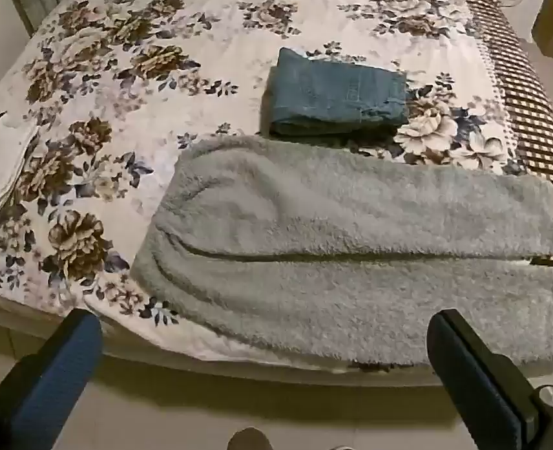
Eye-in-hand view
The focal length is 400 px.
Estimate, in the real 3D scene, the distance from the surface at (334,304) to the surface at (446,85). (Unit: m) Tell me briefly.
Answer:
Looks like 0.618 m.
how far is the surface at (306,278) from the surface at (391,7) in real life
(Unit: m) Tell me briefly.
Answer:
roughly 0.896 m
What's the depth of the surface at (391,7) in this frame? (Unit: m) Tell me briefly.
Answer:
The camera is 1.058 m from the surface at (391,7).
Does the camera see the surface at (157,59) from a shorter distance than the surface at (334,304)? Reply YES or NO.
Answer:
NO
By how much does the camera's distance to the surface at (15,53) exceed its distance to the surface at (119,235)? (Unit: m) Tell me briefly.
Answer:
0.499 m, approximately.
